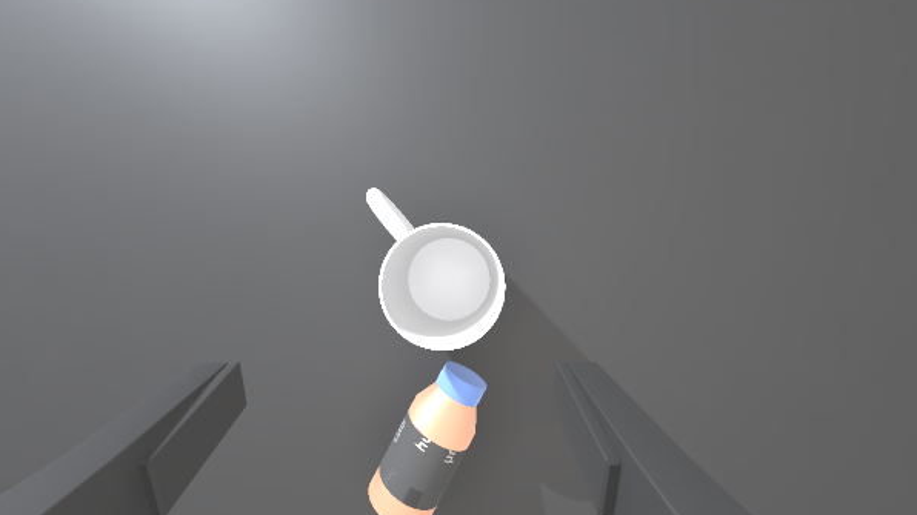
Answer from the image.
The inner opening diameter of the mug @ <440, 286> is 7 cm.
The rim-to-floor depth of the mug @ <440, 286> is 6 cm.
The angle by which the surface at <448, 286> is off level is 0 degrees.
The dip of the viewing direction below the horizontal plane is 87 degrees.
